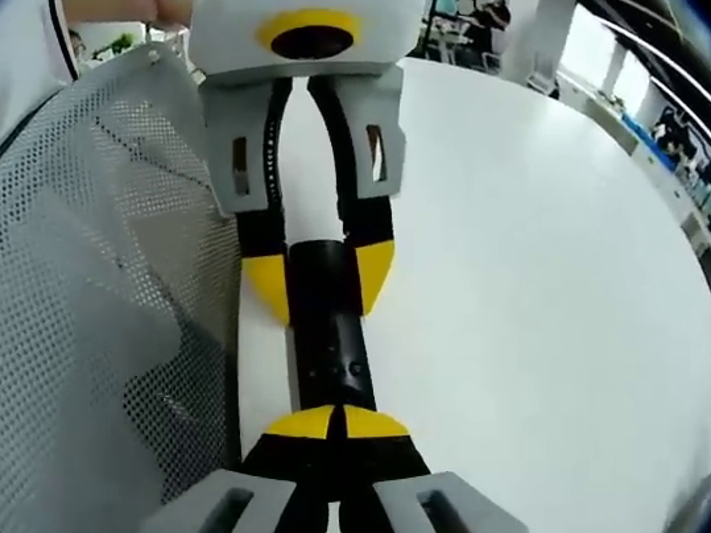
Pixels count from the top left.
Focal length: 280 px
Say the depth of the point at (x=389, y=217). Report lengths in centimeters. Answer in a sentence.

The point at (x=389, y=217) has a depth from the camera of 14.0 cm.

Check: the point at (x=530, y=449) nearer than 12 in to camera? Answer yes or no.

Yes.

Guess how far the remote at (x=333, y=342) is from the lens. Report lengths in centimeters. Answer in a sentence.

The camera is separated from the remote at (x=333, y=342) by 15.1 cm.

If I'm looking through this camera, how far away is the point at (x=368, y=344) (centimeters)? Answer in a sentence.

Seen from the camera, the point at (x=368, y=344) lies at a depth of 15.8 cm.

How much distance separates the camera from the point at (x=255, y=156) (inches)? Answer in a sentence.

In this image, the depth of the point at (x=255, y=156) is roughly 4.5 in.

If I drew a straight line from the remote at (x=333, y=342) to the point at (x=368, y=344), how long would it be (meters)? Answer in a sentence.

Measured in 3D, the distance from the remote at (x=333, y=342) to the point at (x=368, y=344) is 0.022 m.

